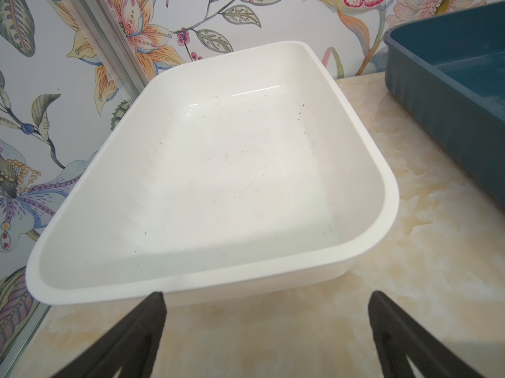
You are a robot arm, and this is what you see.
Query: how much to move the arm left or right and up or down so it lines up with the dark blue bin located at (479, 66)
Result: I'd say 31 centimeters right and 9 centimeters up.
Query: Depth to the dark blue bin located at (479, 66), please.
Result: 31 centimeters from the camera.
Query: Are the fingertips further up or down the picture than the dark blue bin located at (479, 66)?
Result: The fingertips are further down in the picture.
